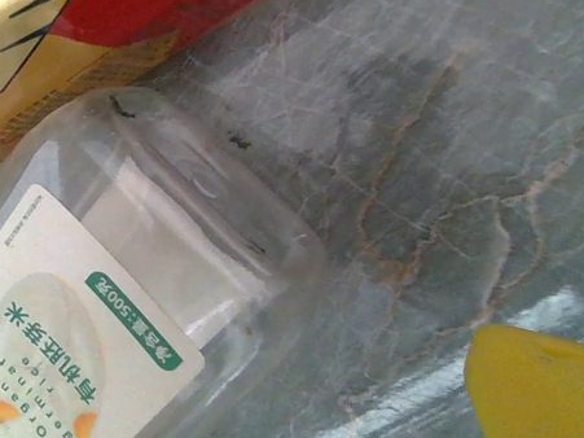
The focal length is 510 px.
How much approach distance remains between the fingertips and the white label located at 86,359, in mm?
Something like 23 millimetres.
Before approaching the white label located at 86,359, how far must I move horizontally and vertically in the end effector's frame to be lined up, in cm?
Shift 3.5 centimetres left and 2.9 centimetres down.
